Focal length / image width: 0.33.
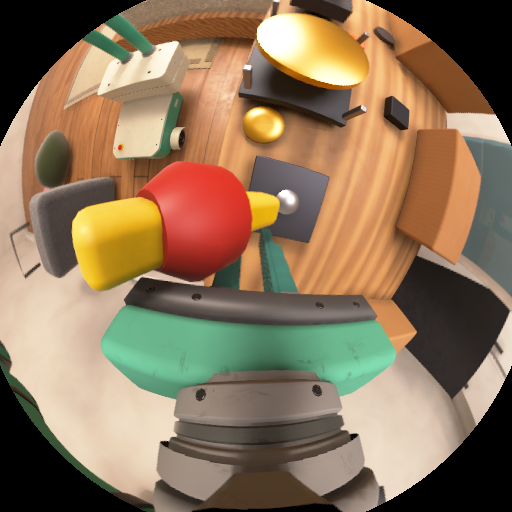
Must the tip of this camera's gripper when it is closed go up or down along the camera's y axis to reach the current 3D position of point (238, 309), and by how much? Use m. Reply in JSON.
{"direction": "down", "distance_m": 0.047}

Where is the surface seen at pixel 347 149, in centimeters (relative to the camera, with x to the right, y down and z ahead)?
(16.9, -19.7, 23.5)

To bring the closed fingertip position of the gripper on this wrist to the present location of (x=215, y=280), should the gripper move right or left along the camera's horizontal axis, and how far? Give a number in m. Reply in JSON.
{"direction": "left", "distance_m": 0.019}

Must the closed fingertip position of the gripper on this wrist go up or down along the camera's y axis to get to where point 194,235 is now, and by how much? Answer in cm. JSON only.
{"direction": "down", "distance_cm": 1.8}

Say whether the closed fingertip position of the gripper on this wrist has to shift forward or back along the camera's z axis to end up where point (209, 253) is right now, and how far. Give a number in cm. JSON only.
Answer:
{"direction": "back", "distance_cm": 14.5}

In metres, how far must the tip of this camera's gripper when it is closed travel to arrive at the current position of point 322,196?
0.14

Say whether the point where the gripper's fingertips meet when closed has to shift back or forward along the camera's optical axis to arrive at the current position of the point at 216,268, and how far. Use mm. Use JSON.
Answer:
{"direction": "back", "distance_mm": 136}

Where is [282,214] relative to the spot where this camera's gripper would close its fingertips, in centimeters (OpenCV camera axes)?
(4.7, -4.0, 4.9)

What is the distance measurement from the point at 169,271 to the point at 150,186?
0.04m

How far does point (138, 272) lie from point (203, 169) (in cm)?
4.6

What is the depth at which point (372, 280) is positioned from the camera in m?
0.38

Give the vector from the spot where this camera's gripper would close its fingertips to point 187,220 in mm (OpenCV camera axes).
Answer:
(-18, 13, -153)

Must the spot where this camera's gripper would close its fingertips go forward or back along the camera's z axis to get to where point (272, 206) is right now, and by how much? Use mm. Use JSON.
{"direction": "back", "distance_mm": 76}

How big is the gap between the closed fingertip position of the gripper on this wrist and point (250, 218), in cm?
13.1

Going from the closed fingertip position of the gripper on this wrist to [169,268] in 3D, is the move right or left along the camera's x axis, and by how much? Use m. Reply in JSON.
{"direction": "left", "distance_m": 0.029}

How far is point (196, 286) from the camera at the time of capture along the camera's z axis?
3.02 inches

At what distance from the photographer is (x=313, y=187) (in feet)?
0.78

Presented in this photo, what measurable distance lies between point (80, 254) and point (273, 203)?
0.420 feet

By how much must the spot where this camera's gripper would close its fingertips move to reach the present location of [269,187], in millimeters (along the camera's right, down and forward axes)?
(26, -77, 29)

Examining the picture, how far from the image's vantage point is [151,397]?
494mm
